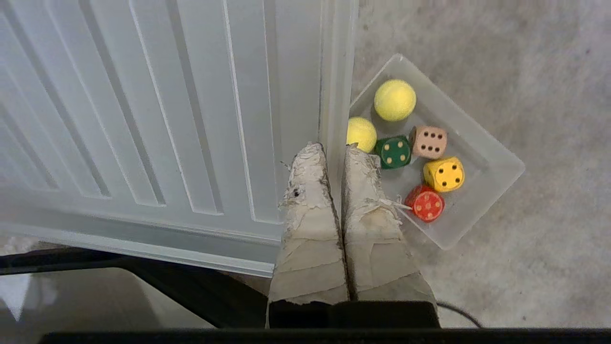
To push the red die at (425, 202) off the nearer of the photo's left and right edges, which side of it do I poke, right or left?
Left.
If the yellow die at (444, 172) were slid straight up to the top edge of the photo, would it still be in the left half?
No.
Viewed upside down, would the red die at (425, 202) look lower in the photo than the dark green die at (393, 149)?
No.
